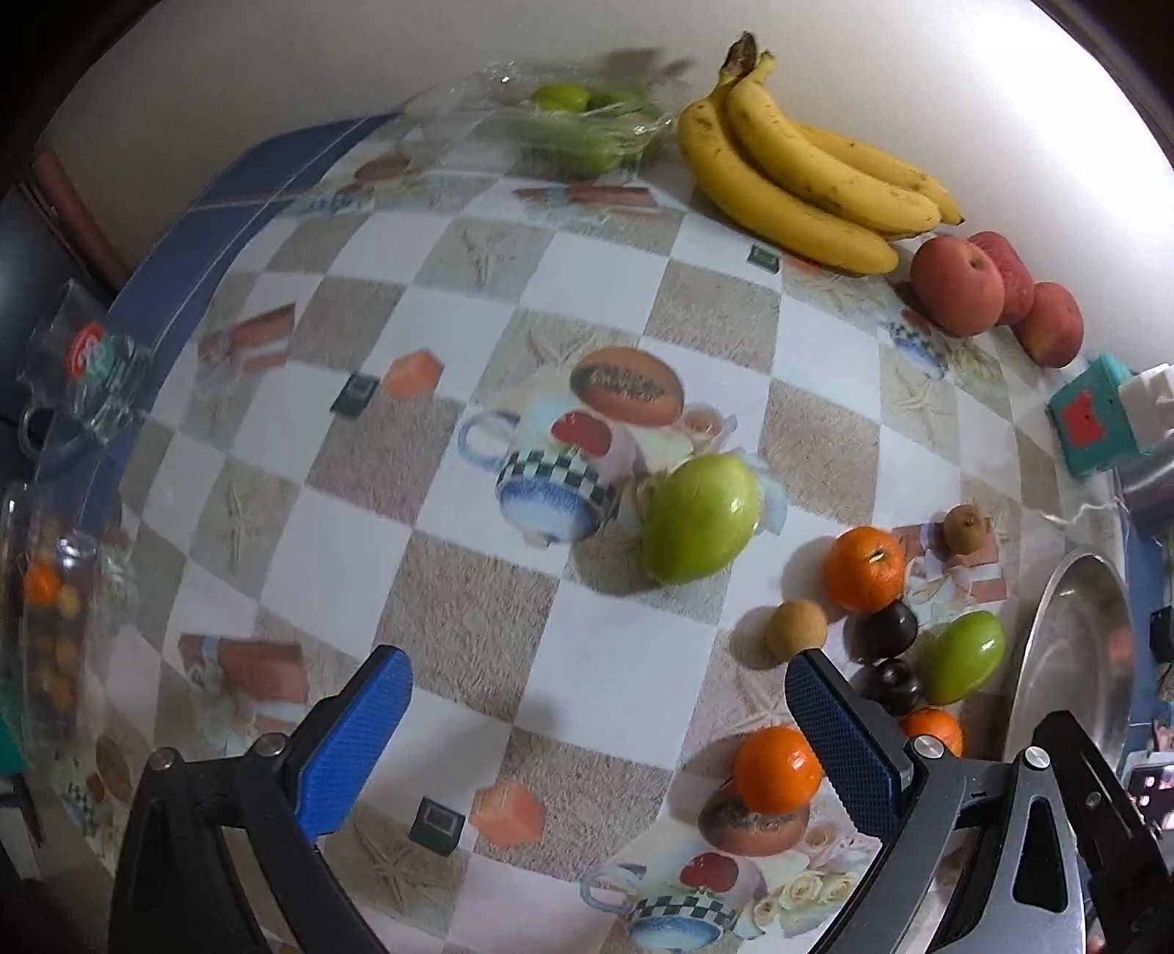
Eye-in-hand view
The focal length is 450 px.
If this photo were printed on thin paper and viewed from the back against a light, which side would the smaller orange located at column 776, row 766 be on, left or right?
left

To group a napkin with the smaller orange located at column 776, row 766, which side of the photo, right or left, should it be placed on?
right

